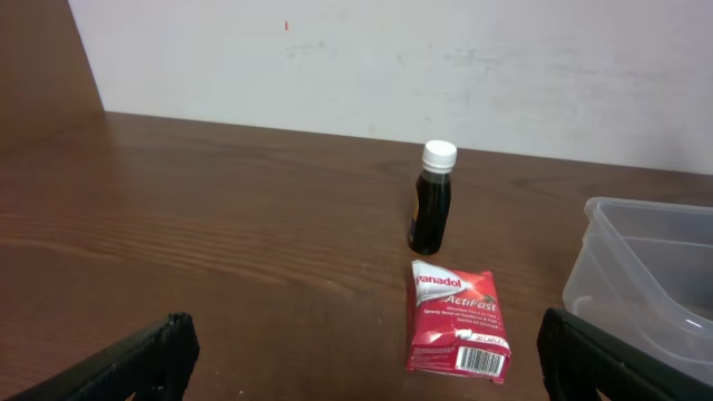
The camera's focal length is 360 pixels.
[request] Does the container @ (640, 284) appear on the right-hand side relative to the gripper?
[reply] Yep
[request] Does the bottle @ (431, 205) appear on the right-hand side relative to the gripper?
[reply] Yep
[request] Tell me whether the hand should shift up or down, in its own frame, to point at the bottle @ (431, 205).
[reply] Down
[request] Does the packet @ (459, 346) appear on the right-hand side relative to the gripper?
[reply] Yep
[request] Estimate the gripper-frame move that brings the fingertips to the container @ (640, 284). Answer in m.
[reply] Right 0.175 metres, down 0.072 metres and forward 0.107 metres
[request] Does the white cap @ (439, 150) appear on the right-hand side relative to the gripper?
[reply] Yep
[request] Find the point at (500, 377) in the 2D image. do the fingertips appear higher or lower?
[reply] Higher
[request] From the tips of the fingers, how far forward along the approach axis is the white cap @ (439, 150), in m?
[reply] 0.236 metres
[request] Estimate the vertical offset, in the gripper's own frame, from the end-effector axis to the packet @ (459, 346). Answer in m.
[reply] Down 0.128 metres
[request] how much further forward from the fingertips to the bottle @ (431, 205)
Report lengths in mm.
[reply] 232 millimetres
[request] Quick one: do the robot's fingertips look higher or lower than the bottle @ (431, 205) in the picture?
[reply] Lower
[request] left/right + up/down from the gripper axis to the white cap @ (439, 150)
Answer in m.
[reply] Right 0.071 metres and down 0.028 metres
